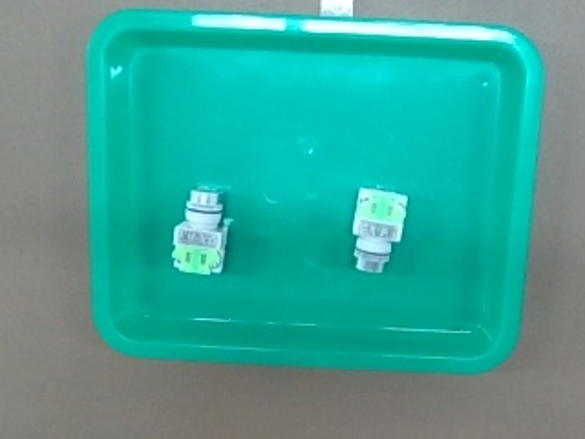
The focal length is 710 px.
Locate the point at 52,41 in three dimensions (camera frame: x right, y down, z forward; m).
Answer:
(-0.183, -0.136, 0.556)

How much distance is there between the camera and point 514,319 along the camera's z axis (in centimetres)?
53.2

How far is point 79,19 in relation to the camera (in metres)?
0.551

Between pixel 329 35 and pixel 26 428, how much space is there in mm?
417

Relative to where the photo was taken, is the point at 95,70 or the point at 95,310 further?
the point at 95,310

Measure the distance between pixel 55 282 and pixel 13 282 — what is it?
0.035m

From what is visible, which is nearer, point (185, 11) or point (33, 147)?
point (185, 11)

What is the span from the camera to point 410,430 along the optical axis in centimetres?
59.1

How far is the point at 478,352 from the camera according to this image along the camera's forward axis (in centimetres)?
54.2

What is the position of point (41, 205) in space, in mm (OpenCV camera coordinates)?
(-201, -10, 580)

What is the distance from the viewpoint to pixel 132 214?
0.570 metres

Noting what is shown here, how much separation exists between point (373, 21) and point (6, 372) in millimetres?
417

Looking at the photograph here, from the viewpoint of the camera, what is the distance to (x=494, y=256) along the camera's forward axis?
544 mm

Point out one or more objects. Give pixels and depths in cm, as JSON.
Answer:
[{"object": "green tray", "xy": [313, 295], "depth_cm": 57.7}]

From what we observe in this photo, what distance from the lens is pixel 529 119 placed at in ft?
1.671

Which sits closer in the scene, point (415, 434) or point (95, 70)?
point (95, 70)

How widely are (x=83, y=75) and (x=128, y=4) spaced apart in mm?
65

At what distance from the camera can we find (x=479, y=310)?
22.24 inches
